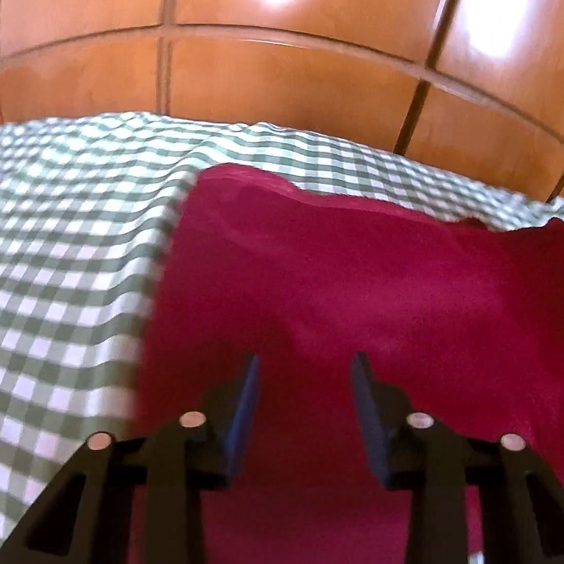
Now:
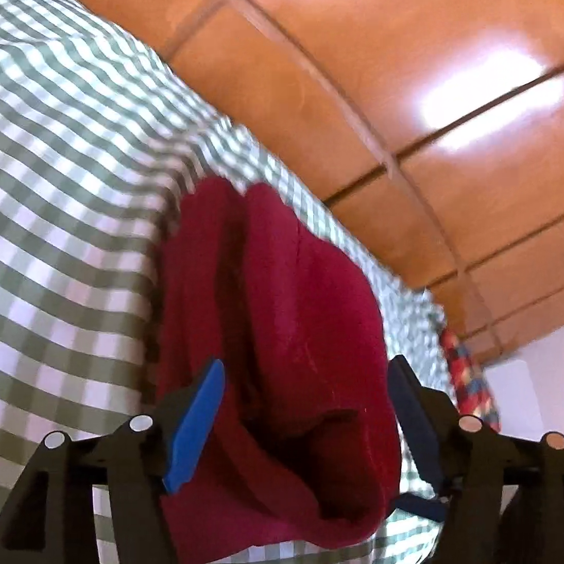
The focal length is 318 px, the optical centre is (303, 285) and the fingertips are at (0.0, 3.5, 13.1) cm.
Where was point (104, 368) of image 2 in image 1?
[102, 392]
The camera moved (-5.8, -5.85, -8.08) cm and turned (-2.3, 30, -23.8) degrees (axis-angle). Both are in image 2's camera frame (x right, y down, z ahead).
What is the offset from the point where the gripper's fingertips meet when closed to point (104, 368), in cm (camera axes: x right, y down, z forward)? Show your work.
Match in image 1: (102, 392)
Lens distortion: too large to triangulate
Estimated depth ~ 14.7 cm
Right of the camera ~ -11.1 cm
Down from the camera ~ 4.6 cm
From the fingertips = (right, down, depth) - fingertips = (-11.1, 4.6, 14.7) - (0.0, 3.5, 13.1) = (-11.1, 1.1, 1.6) cm
Between the fingers? no
